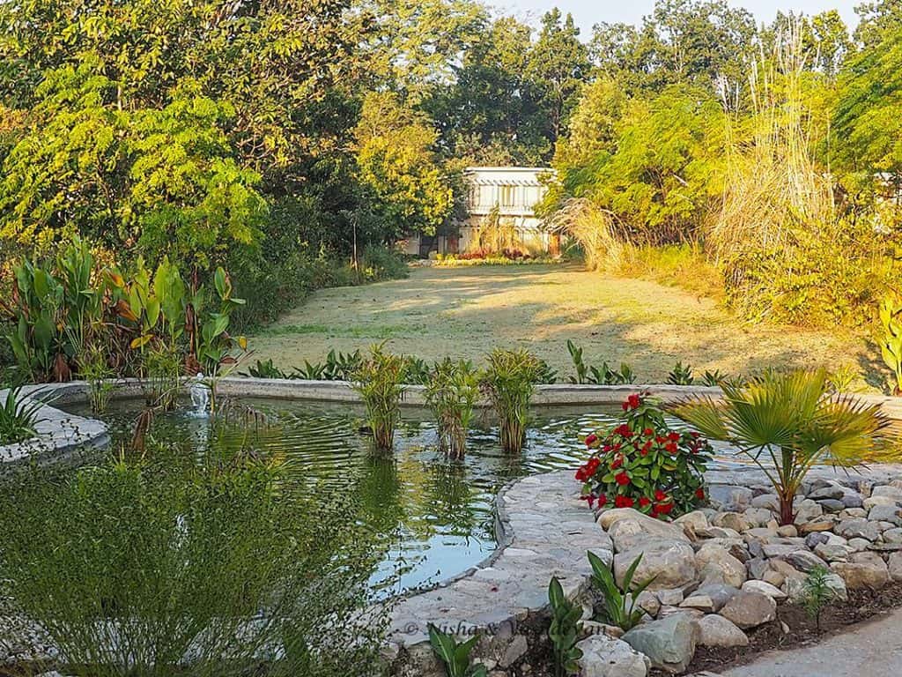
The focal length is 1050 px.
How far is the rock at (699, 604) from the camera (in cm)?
398.0
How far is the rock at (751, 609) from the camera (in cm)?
391.2
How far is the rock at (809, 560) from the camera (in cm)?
446.1
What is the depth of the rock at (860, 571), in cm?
437.5
